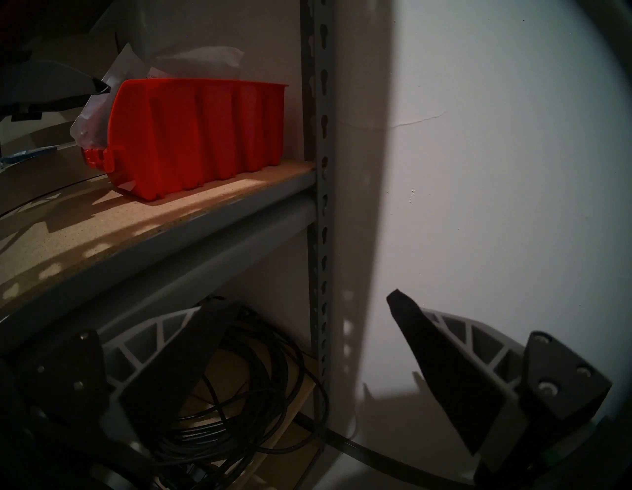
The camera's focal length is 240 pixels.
**Which is nearer to the camera, would you say: the spot at (389, 92) or the bags seen at (202, 60)?**
spot at (389, 92)

**Which is nearer to the camera, would you say: the spot at (416, 401) or the spot at (399, 438)?**
spot at (416, 401)

**Which is nearer to the camera, would you say: the spot at (196, 119) or the spot at (267, 97)?**
spot at (196, 119)

**Which is nearer to the camera, would you say: the spot at (308, 358) or the spot at (464, 233)?**
spot at (464, 233)

**How far does the spot at (267, 97) sit from the spot at (416, 401)? [cm] Leave out the unit.**
47.1

**What is the direct line distance between the bags seen at (202, 60) and the spot at (399, 438)? [cm] Leave out the unit.**
75.4

**Distance of the spot at (196, 119) relative to the spot at (389, 92)? [cm] Leave out the unit.**
16.8

